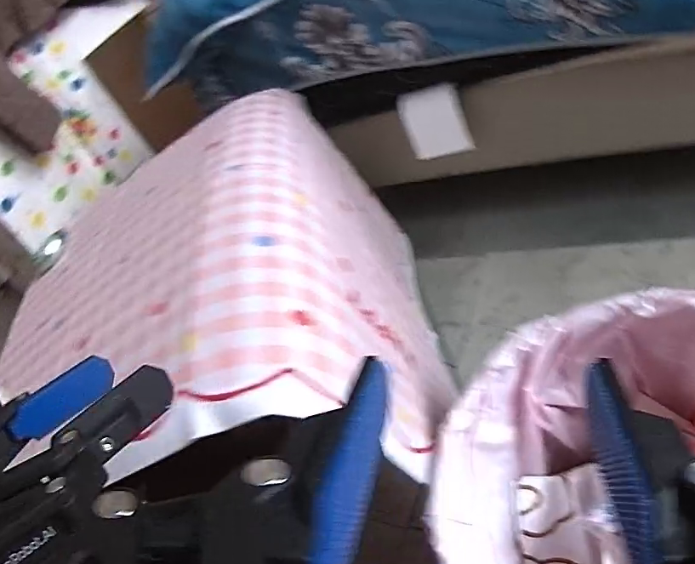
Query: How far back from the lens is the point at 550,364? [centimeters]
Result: It's roughly 37 cm from the lens.
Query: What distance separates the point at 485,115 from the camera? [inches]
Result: 26 in from the camera.
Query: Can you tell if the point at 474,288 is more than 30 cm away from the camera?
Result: yes
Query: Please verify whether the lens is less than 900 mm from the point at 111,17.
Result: no
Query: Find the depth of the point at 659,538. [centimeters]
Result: It's 6 cm away.
